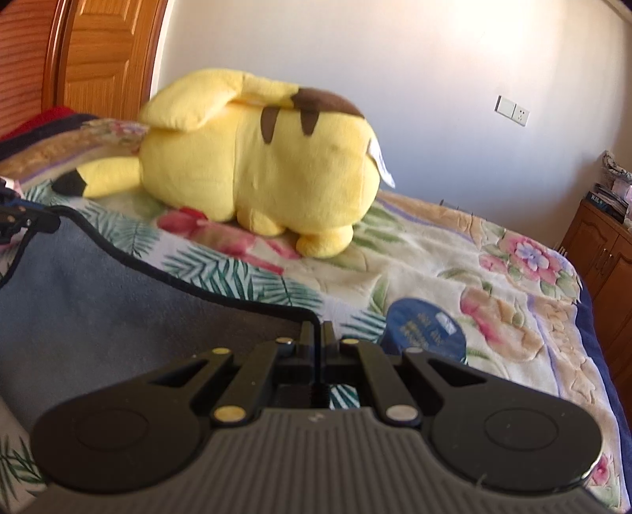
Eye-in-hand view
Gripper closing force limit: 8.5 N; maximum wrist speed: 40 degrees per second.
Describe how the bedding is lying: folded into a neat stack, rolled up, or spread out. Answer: The bedding is spread out over the bed.
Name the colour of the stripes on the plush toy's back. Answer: Brown
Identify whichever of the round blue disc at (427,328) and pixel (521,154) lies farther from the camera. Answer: pixel (521,154)
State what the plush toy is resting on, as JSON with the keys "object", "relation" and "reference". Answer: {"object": "plush toy", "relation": "on", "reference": "bed"}
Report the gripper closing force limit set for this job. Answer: The gripper closing force limit is 8.5 N.
